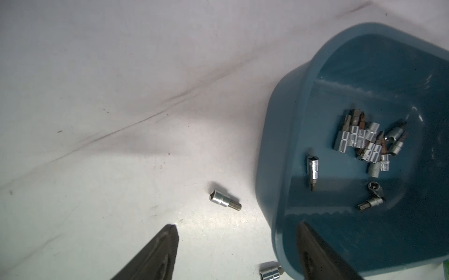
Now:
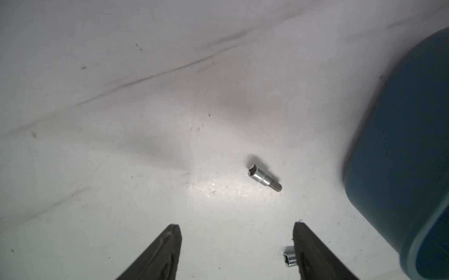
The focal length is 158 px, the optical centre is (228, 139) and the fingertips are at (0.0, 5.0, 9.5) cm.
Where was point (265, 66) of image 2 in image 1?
[208, 112]
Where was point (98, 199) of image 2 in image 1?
[70, 244]
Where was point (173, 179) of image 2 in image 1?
[142, 214]
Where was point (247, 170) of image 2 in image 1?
[208, 196]
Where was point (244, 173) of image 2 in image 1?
[206, 199]
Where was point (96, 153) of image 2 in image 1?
[68, 201]
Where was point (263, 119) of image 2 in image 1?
[214, 151]
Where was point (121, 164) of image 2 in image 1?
[92, 207]
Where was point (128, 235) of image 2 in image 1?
[101, 278]
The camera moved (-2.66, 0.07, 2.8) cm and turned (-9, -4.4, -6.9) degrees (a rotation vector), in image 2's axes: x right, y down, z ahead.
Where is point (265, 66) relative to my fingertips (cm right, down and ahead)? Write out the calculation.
Match in image 1: (208, 112)
Lens distortion: small
Corrected for the turn = (208, 112) rotated by (9, 4.4, 6.9) degrees = (225, 84)
Disparity in x = 225 - 265 = -40 px
Pixels from centre = 225 - 228 = -3 px
Depth = (focal length * move right - pixels from centre * move ahead) / disparity = (158 * (-2.66) - (-3) * 2.8) / (-40) = (-420.28 - (-8.4)) / (-40) = -411.88 / (-40) = 10.3 cm
Right of the camera: about 2.4 cm
Down from the camera: about -4.5 cm
Offset = (right, down, depth) - fingertips = (2.4, -4.5, 10.3) - (0.0, 5.0, 9.5) = (2.4, -9.5, 0.8) cm
Is that point where the fingertips would close? no
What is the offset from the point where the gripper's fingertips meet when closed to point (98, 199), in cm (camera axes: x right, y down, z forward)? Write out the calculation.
Match in image 1: (70, 244)
Lens distortion: small
Corrected for the turn = (70, 244) rotated by (9, 4.4, 6.9) degrees = (94, 190)
Disparity in y = 190 - 199 = -9 px, too small to triangulate
Depth by eye: about 11.8 cm
Right of the camera: about -9.8 cm
Down from the camera: about 4.2 cm
Offset = (right, down, depth) - fingertips = (-9.8, 4.2, 11.8) - (0.0, 5.0, 9.5) = (-9.8, -0.8, 2.3) cm
Is that point where the fingertips would close? no
